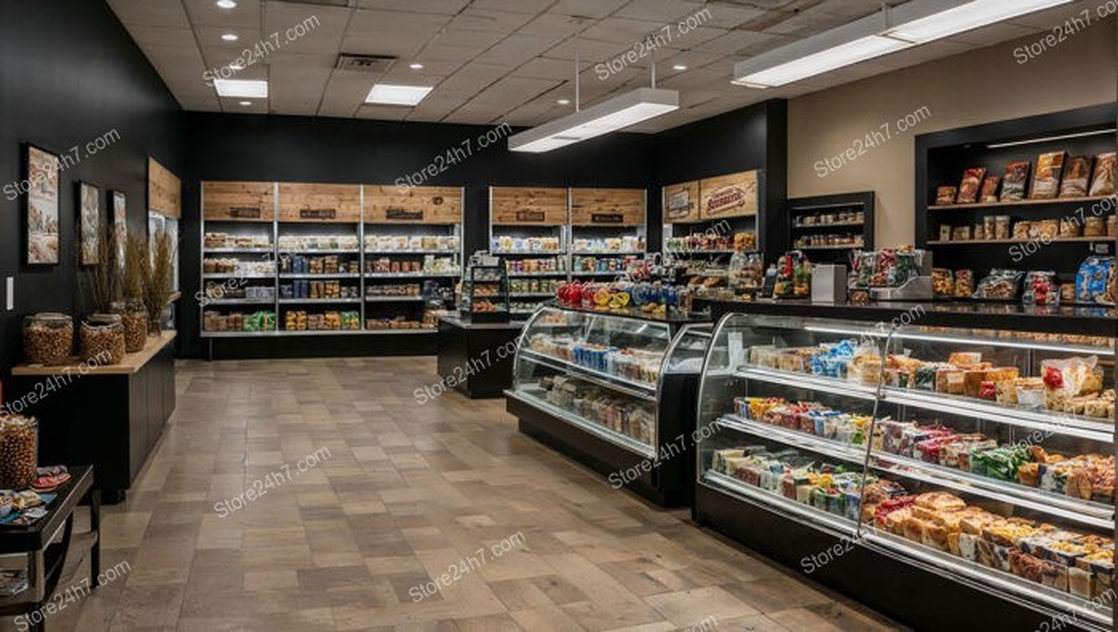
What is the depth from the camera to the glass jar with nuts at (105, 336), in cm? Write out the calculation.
Edge pixels: (101, 313), (101, 365)
True span parallel to the image plane ≈ 30.7 cm
Apparent span = 365 − 313 = 52 px
Focal length ≈ 910 px
Distance = focal length × true span / apparent span = 910 × 30.7 / 52 = 537.2 cm
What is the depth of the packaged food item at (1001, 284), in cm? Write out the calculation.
Edge pixels: (977, 283), (1020, 286)
True span parallel to the image plane ≈ 34.6 cm
Apparent span = √((1020 − 977)² + (286 − 283)²) = 43 px
Distance = focal length × true span / apparent span = 910 × 34.6 / 43 = 732.2 cm
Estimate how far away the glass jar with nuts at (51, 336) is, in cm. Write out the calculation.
Edge pixels: (48, 312), (48, 366)
True span parallel to the image plane ≈ 29.7 cm
Apparent span = 366 − 312 = 54 px
Distance = focal length × true span / apparent span = 910 × 29.7 / 54 = 500.5 cm
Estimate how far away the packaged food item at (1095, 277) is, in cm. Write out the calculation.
Edge pixels: (1095, 255), (1095, 304)
True span parallel to the image plane ≈ 21.4 cm
Apparent span = 304 − 255 = 49 px
Distance = focal length × true span / apparent span = 910 × 21.4 / 49 = 397.4 cm
